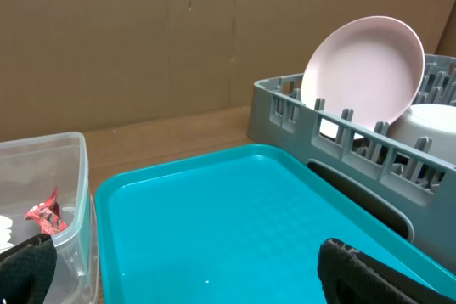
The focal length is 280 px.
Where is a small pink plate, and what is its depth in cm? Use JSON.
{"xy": [363, 71], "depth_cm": 42.4}
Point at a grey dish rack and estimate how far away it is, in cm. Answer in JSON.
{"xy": [405, 181], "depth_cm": 28.6}
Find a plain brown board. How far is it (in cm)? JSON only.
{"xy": [37, 66], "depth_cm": 50.7}
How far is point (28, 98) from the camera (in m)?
0.528
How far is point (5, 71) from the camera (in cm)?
49.6
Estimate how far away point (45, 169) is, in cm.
34.1
